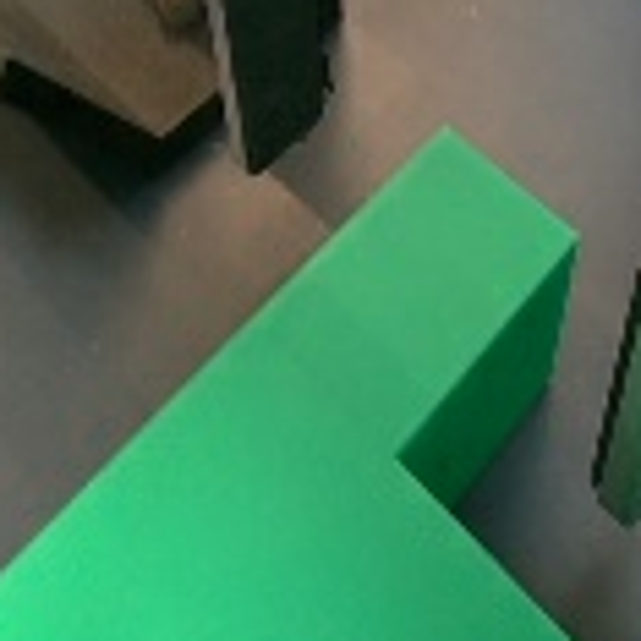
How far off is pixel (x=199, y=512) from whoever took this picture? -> 0.120 metres
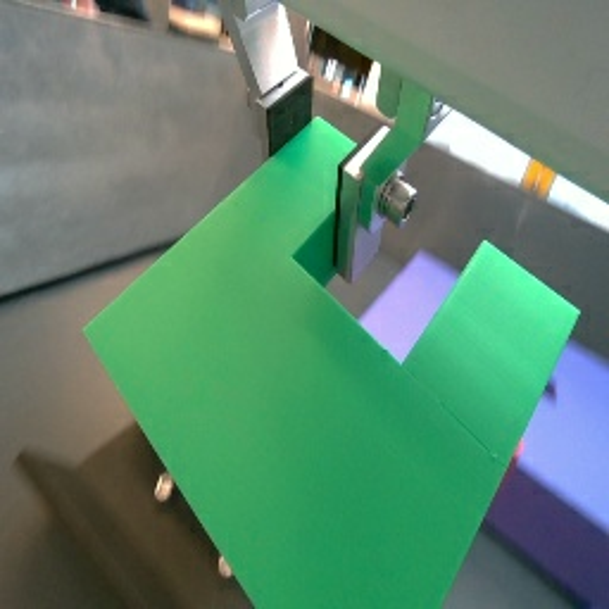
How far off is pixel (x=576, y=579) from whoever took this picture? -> 0.251 metres
